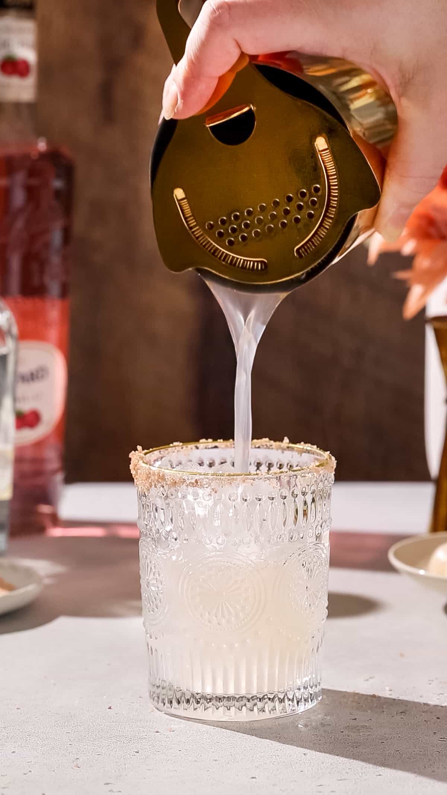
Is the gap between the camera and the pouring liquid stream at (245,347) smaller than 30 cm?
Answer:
No.
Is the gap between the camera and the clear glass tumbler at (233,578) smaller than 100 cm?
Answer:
Yes.
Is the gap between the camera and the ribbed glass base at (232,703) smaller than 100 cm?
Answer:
Yes.
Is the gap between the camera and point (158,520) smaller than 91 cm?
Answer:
Yes.
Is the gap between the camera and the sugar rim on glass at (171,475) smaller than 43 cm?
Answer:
No.
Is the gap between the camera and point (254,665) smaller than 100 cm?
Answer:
Yes.
